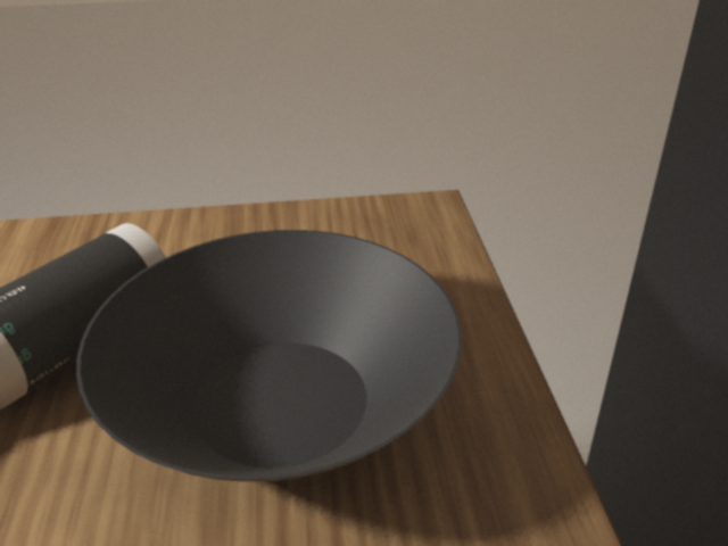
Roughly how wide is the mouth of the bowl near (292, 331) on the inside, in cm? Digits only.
20.5

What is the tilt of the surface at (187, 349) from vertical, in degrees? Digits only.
46

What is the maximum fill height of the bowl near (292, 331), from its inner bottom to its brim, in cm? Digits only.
5.5

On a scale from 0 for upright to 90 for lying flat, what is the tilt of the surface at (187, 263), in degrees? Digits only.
35

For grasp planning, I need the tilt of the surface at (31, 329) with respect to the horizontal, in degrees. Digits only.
52

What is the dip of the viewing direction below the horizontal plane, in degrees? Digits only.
35

